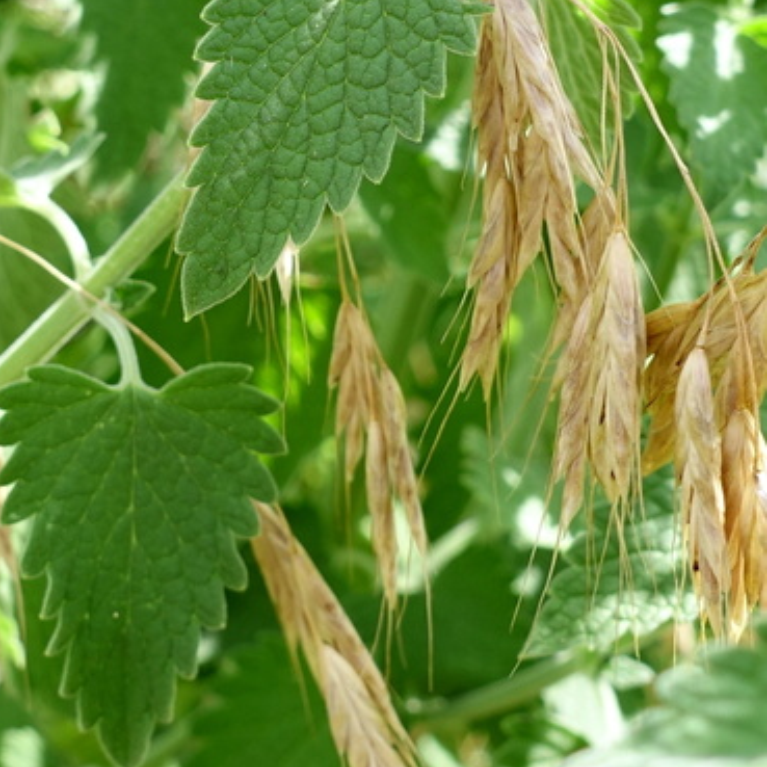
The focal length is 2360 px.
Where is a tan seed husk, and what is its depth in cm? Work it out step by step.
Location: (375, 437)
Opposite edges: (346, 300), (395, 605)
Span in pixels = sqrt((395 - 346)^2 + (605 - 300)^2) = 309 px
Physical span ≈ 2.6 cm
Distance = focal length * physical span / span in pixels = 2360 * 2.6 / 309 = 19.9 cm
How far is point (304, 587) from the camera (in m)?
0.20
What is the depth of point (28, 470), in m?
0.20
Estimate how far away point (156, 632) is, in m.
0.20
